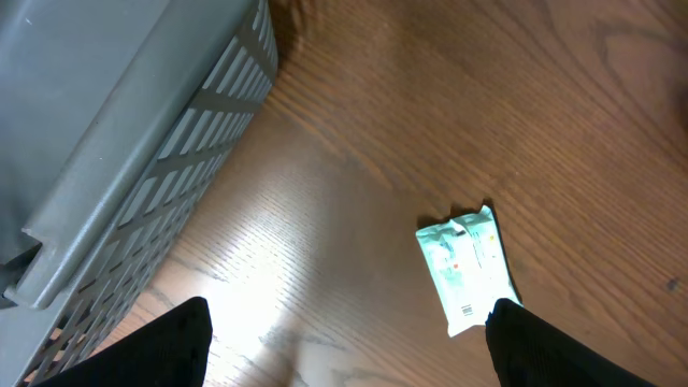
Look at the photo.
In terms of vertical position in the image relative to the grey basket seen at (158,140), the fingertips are further down.
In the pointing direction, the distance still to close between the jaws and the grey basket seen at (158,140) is 1.6 in.
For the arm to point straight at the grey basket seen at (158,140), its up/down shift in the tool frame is 1.5 in up.
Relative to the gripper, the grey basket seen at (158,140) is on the left.
